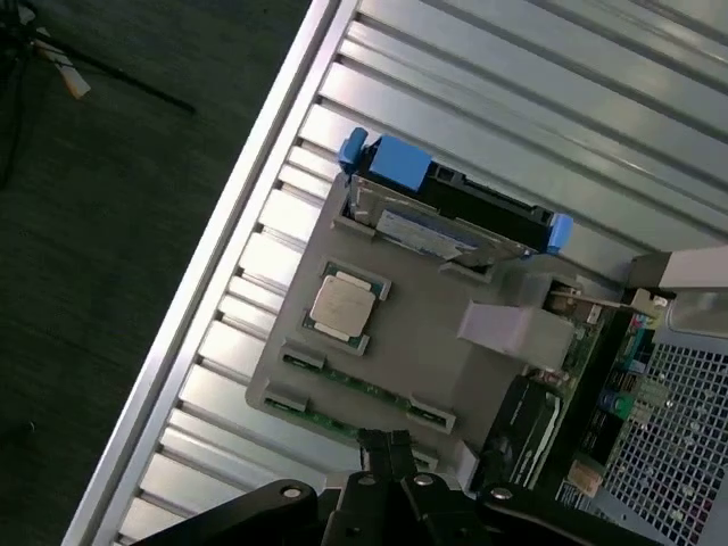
**Question:** Along the viewing direction, how far away is the spot at <337, 363>? Answer in a sentence.
**Answer:** The range from the camera to the spot at <337, 363> is 364 mm.

**Question:** Compute the depth of the ram at <365, 389> in camera coordinates. Answer in a sentence.
**Answer:** The depth at the ram at <365, 389> is 350 mm.

**Question:** What's the distance from my viewpoint to the spot at <47, 372>? Answer in a sentence.
**Answer:** The camera's distance to the spot at <47, 372> comes out to 1186 mm.

